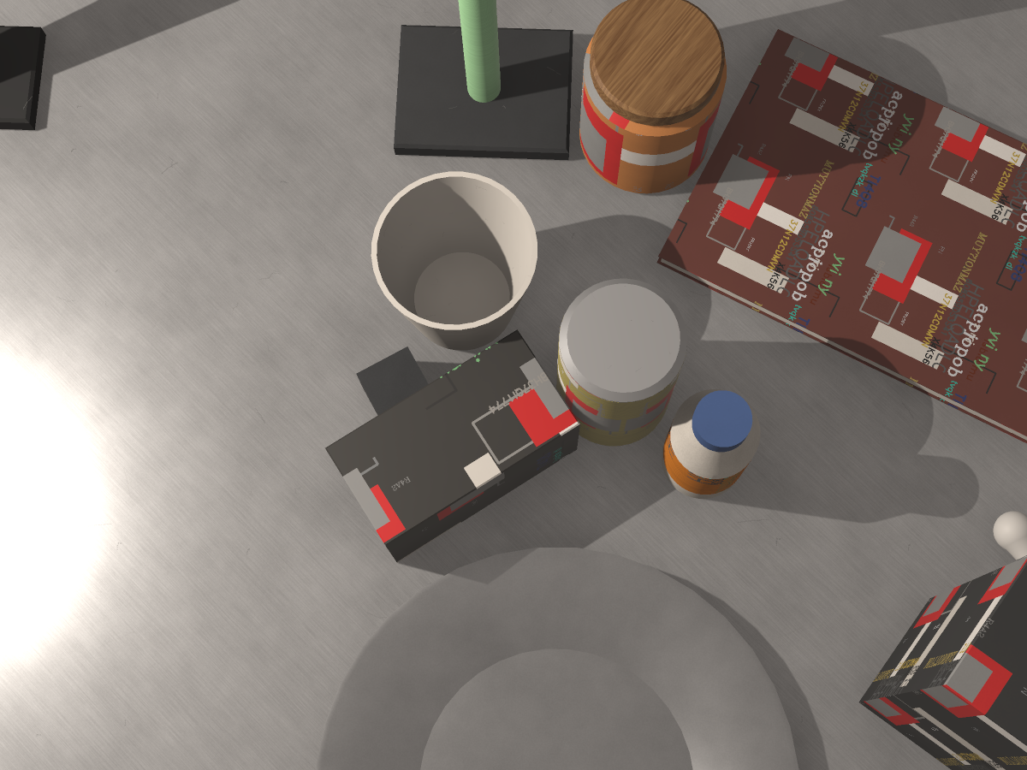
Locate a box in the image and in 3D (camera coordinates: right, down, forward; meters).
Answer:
(456, 446), at (-0.031, 0.033, 0.850)

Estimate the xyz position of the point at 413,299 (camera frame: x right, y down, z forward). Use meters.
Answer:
(-0.059, -0.051, 0.939)

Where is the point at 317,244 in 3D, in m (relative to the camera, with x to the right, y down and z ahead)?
(-0.118, -0.085, 0.953)

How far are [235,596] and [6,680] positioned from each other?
0.136m

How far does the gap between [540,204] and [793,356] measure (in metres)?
0.177

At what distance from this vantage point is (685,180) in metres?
0.952

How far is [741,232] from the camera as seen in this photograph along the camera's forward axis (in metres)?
0.938

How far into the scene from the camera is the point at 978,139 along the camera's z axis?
949 millimetres

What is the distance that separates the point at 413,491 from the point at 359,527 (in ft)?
0.266

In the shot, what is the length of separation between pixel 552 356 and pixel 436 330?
0.341 ft

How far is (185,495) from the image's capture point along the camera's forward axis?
91.8 cm

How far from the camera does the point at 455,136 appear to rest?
0.952m

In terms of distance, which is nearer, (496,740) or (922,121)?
(496,740)

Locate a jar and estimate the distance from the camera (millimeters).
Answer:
(650, 93), 850 millimeters

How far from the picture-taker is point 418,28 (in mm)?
969

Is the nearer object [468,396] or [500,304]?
[468,396]

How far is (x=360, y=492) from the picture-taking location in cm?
84.5

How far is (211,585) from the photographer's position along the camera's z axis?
906 mm
